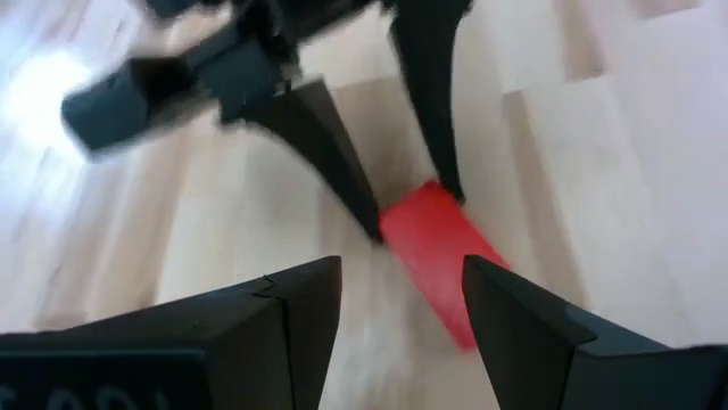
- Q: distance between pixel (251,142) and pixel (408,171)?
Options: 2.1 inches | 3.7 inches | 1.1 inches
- 3.7 inches
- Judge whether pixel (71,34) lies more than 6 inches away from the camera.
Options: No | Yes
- Yes
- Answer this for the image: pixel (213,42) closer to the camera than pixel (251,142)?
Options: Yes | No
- Yes
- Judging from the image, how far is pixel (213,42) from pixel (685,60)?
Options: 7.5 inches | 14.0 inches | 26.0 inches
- 7.5 inches
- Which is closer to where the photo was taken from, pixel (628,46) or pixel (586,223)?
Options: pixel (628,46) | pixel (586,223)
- pixel (586,223)
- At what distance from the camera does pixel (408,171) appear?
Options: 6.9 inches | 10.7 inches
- 6.9 inches
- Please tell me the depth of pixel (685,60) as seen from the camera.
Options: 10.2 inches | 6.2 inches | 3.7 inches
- 6.2 inches
